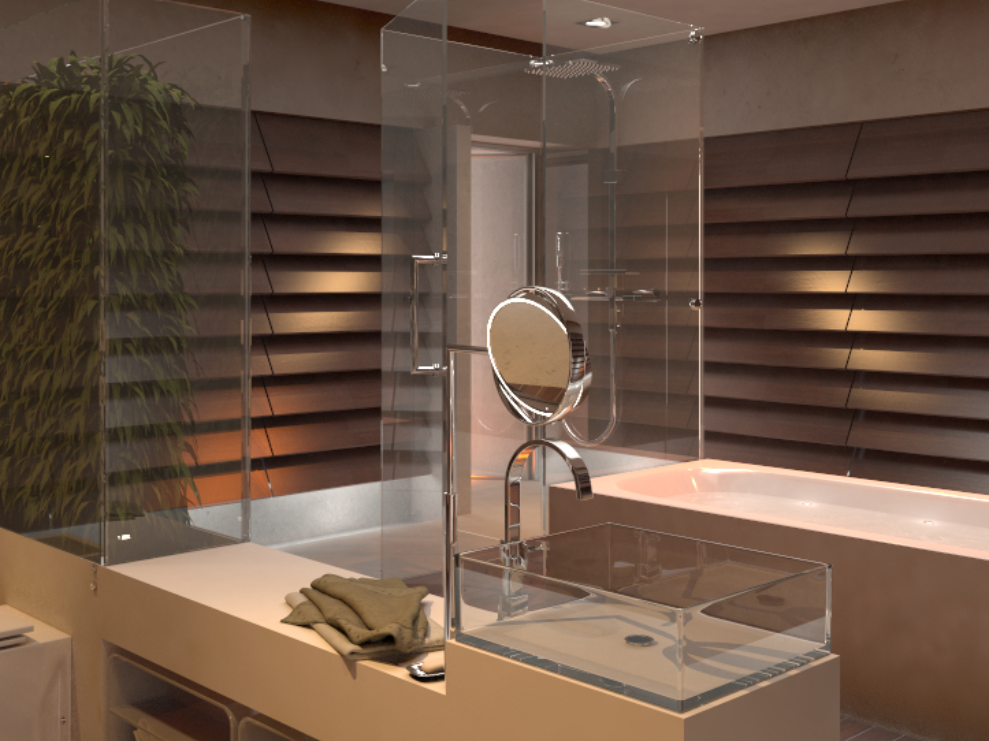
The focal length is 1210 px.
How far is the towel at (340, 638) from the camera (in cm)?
210.8
